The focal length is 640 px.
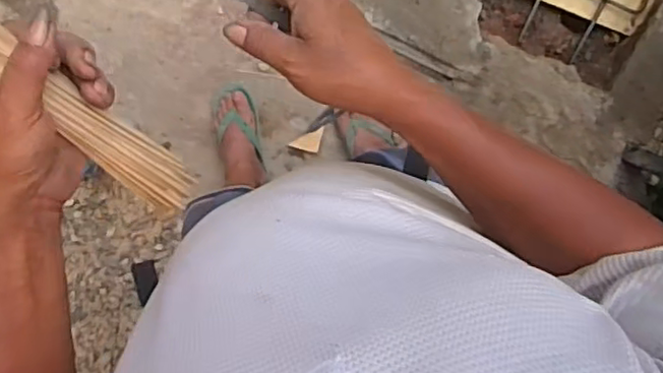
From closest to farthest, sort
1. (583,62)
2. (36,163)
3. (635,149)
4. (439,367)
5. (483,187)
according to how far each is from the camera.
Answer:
(439,367) < (36,163) < (483,187) < (635,149) < (583,62)

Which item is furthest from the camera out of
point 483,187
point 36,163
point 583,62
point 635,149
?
point 583,62

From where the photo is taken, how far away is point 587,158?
4.683ft

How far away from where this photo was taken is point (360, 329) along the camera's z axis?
1.027ft

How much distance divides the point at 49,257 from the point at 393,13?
1137 mm

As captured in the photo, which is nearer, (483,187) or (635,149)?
(483,187)

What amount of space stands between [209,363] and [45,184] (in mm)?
182

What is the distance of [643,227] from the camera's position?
42.4cm

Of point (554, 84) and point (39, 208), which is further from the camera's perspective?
point (554, 84)

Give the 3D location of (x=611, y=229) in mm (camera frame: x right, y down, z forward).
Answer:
(181, 27, 423)

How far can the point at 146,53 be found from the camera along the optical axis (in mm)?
1446

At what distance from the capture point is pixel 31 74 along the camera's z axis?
0.38m

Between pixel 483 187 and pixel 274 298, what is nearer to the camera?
pixel 274 298

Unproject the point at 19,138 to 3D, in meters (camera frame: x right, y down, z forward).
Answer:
(-0.194, -0.030, 0.390)

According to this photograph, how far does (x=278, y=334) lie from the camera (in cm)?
32.9

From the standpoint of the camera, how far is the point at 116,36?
4.712ft

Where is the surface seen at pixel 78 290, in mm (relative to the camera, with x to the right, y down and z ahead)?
(-564, 230, 1426)

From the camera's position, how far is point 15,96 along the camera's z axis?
0.38 metres

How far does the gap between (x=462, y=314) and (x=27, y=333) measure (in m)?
0.29

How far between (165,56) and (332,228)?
115.7 cm

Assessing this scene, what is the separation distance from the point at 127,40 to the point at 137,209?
15.66 inches

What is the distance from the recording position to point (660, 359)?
29.8 cm

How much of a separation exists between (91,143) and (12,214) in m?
0.07
